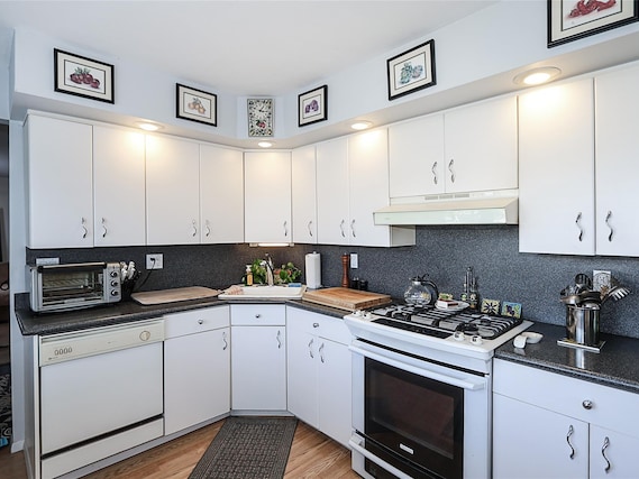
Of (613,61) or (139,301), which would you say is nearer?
(613,61)

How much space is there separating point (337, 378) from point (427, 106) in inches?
69.3

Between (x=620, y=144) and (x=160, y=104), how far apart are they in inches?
102

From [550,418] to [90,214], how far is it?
2.75 m

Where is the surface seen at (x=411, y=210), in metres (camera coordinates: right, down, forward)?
(0.55, -0.17, 2.19)

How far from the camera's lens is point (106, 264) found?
2.46 metres

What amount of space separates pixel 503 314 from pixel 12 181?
10.7ft

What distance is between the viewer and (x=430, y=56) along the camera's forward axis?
1.95m

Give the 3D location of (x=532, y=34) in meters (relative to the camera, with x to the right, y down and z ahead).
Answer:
(0.93, -0.90, 1.60)

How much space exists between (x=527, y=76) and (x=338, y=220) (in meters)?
1.51

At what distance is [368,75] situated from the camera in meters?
2.31

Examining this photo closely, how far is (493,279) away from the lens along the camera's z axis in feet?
7.29

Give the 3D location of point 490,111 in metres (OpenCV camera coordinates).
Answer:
(0.92, -0.69, 1.97)

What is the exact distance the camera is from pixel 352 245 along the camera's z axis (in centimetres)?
274

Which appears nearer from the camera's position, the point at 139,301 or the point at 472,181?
the point at 472,181

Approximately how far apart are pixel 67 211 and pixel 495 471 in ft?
9.00

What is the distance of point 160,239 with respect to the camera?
110 inches

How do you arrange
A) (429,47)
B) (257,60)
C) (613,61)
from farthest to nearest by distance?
(257,60) → (429,47) → (613,61)

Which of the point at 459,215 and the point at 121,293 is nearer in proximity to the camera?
the point at 459,215

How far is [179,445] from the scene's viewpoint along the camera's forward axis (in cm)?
252

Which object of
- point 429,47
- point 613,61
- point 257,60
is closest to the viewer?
point 613,61

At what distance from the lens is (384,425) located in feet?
6.65

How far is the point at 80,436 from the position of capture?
2.14m
